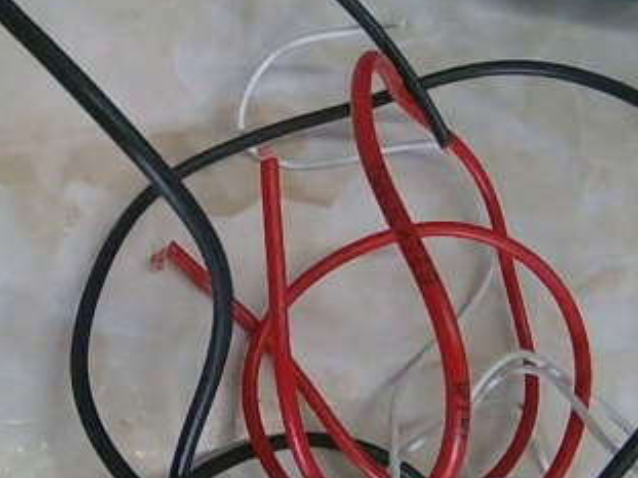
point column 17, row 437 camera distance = 0.140 m
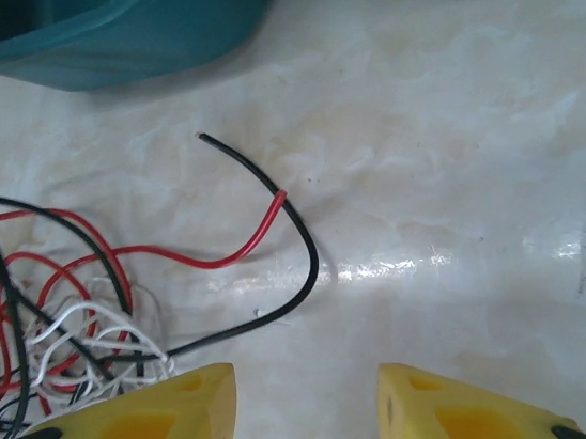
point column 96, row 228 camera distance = 0.212 m
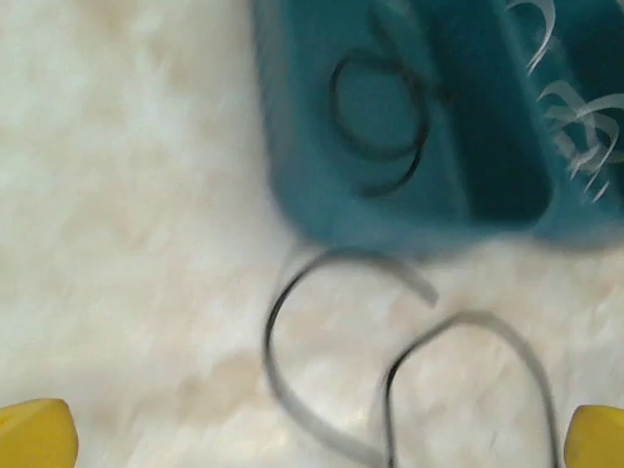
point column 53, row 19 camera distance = 0.255 m
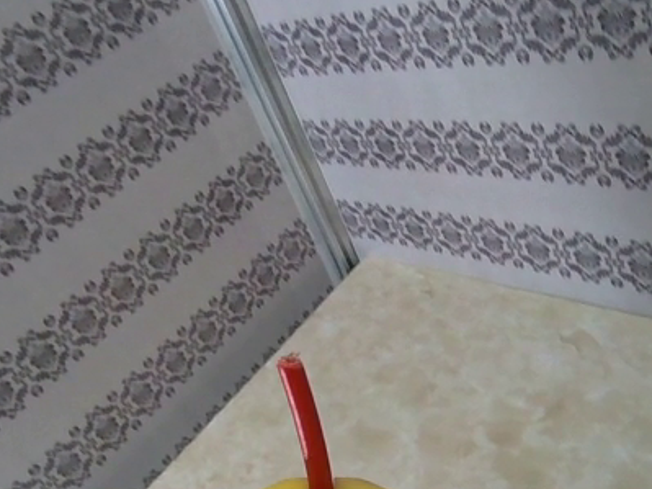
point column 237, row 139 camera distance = 0.858 m
